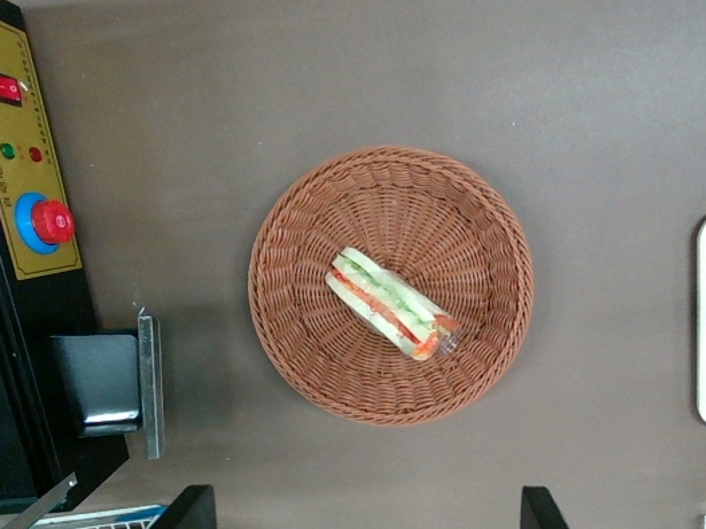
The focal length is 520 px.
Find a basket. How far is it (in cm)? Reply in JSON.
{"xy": [414, 208], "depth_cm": 55.6}
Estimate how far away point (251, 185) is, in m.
0.56
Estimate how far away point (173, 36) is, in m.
0.52
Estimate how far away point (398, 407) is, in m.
0.58
